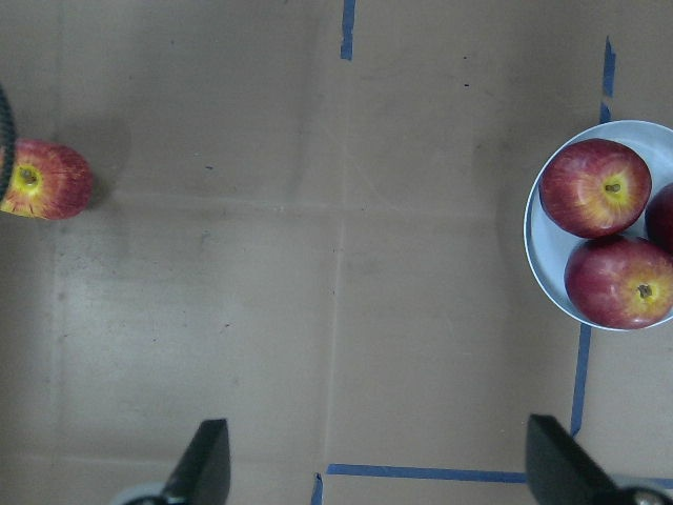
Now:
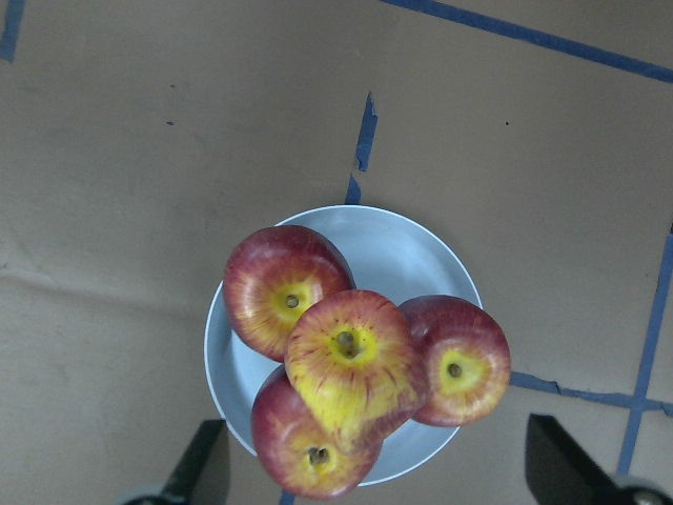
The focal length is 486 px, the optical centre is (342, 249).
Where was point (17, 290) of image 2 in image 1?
[376, 224]
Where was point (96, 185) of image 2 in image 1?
[420, 140]
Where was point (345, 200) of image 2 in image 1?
[600, 120]
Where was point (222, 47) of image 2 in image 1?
[496, 22]
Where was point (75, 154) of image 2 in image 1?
[403, 119]
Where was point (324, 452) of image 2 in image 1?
[647, 288]
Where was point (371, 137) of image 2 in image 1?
[613, 70]
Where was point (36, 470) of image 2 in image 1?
[405, 350]
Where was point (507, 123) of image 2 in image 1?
out of view
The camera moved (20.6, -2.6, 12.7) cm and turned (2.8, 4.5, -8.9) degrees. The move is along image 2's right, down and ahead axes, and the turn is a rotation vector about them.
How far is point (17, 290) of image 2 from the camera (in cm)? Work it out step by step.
Match in image 1: (376, 224)
Lens distortion: small
Without the rotation = (376, 224) rotated by (-2.8, -4.5, 8.9) degrees = (340, 250)
Shift in x = 340 - 17 = 323 px
Pixels from centre = 340 - 342 = -2 px
Depth = (focal length * move right - pixels from centre * move ahead) / shift = (486 * 20.6 - (-2) * 12.7) / 323 = (10011.6 - (-25.4)) / 323 = 10037 / 323 = 31.1 cm
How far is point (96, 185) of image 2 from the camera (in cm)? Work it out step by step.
Match in image 1: (420, 140)
Lens distortion: small
Without the rotation = (420, 140) rotated by (-2.8, -4.5, 8.9) degrees = (395, 176)
Shift in x = 395 - 96 = 299 px
Pixels from centre = 395 - 342 = 53 px
Depth = (focal length * move right - pixels from centre * move ahead) / shift = (486 * 20.6 - 53 * 12.7) / 299 = (10011.6 - 673.1) / 299 = 9338.5 / 299 = 31.2 cm
